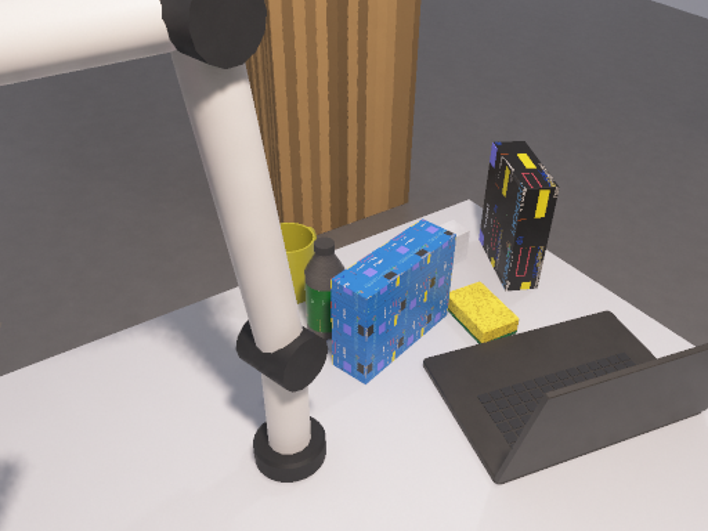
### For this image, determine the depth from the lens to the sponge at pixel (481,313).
1073 mm

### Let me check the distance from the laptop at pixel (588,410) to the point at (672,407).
197 mm

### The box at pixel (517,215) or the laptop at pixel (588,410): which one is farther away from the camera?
The box

